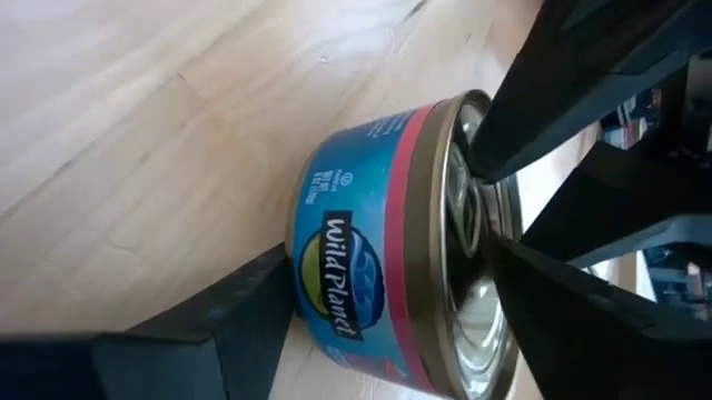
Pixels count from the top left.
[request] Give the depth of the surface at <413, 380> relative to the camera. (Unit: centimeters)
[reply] Approx. 8.7 cm.
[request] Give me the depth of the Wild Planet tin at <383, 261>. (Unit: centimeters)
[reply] Approx. 8.0 cm.
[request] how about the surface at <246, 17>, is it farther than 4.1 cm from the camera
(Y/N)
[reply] Y.
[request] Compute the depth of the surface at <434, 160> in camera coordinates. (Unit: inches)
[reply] Approx. 3.1 in.
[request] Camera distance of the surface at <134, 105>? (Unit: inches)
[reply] Approx. 3.0 in.
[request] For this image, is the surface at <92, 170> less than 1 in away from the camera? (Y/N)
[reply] N.
